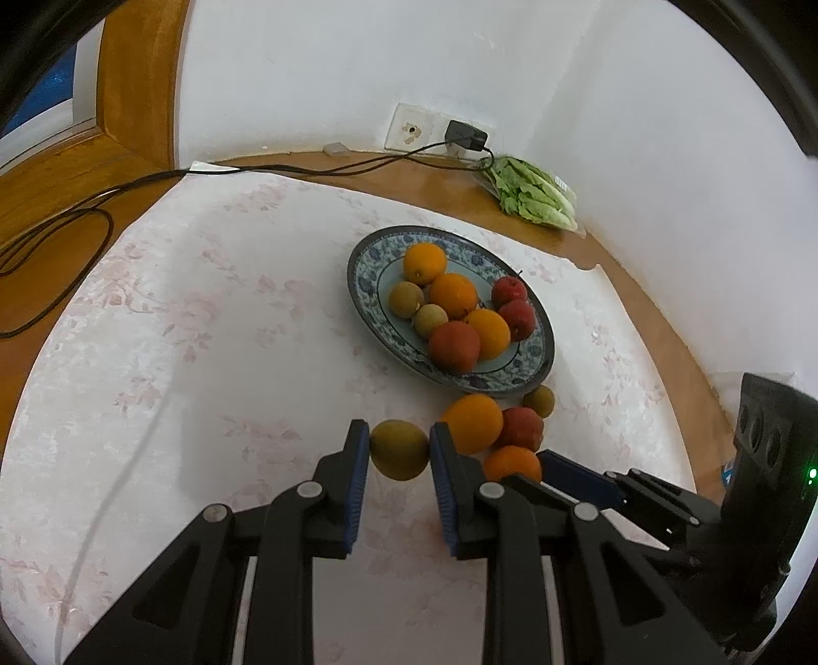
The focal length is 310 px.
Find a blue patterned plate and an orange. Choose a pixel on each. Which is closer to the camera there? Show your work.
Blue patterned plate: at (521, 368), depth ~ 22.1 cm
Orange: at (492, 329), depth ~ 19.9 cm
Depths: 19.9 < 22.1
Closer to the camera: orange
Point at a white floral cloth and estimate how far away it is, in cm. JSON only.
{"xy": [211, 358], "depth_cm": 15.9}
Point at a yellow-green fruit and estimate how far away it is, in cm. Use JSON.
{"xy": [399, 446], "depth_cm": 11.8}
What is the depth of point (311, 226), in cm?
26.2
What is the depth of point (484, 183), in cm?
44.5
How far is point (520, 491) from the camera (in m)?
0.125
